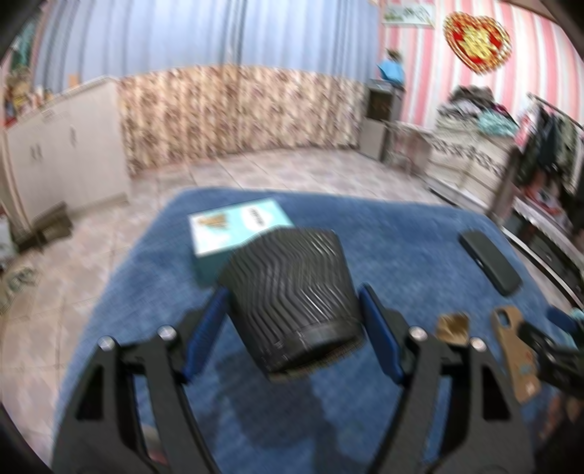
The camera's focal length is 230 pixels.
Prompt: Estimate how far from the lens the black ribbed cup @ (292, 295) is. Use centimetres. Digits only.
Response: 10.0

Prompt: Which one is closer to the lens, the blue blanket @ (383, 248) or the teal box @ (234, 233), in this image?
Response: teal box

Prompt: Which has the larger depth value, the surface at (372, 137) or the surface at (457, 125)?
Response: surface at (372, 137)

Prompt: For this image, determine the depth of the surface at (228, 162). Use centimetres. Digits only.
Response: 208.0

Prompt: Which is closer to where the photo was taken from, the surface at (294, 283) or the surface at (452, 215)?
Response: surface at (294, 283)

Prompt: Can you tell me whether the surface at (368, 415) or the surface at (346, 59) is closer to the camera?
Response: surface at (368, 415)

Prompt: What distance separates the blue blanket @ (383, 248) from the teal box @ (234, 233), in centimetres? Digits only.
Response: 20.8

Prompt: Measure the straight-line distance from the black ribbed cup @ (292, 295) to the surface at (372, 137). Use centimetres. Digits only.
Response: 293.8

